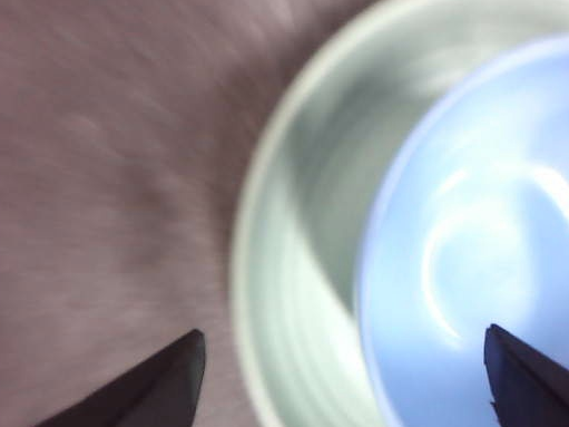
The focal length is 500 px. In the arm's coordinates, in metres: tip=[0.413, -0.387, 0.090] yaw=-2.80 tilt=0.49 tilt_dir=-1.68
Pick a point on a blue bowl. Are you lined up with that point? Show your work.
Blue bowl: pixel (532, 213)
Where the gripper would land: (316, 318)
Error right in the image ≈ 0.083 m
Error up in the image ≈ 0.037 m
Image right, in the arm's axes = (cos(yaw), sin(yaw)) = (cos(-2.80), sin(-2.80)) = (-0.942, -0.335)
Image up, in the arm's axes = (-sin(yaw), cos(yaw)) = (0.335, -0.942)
Move = error right × image right + error up × image up = 0.083 × (-0.942, -0.335) + 0.037 × (0.335, -0.942) = (-0.066, -0.063) m
New position = tip + move = (0.413, -0.387) + (-0.066, -0.063) = (0.347, -0.450) m
Length of the move = √((-0.066)² + (-0.063)²) = 0.091 m
Lined up (within 0.02 m)? 0.091 ≥ 0.02, so no
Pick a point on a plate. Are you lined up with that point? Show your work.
Plate: pixel (336, 129)
Where the gripper would land: (316, 318)
Error right in the image ≈ 0.005 m
Error up in the image ≈ 0.063 m
Image right, in the arm's axes = (cos(yaw), sin(yaw)) = (cos(-2.80), sin(-2.80)) = (-0.942, -0.335)
Image up, in the arm's axes = (-sin(yaw), cos(yaw)) = (0.335, -0.942)
Move = error right × image right + error up × image up = 0.005 × (-0.942, -0.335) + 0.063 × (0.335, -0.942) = (0.016, -0.061) m
New position = tip + move = (0.413, -0.387) + (0.016, -0.061) = (0.429, -0.448) m
Length of the move = √(0.016² + (-0.061)²) = 0.063 m
Lined up (within 0.02 m)? 0.063 ≥ 0.02, so no
